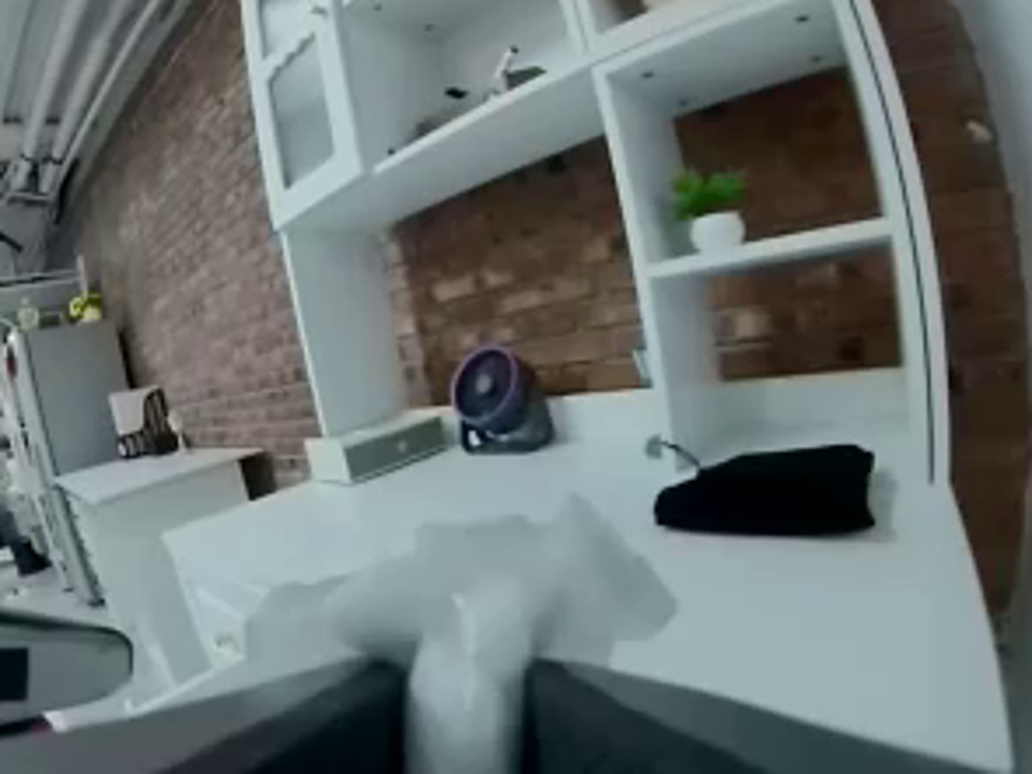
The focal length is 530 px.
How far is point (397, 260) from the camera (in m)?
1.250
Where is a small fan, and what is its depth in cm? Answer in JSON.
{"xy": [502, 404], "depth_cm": 88.7}
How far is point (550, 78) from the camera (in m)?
0.586
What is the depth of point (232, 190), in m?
1.676
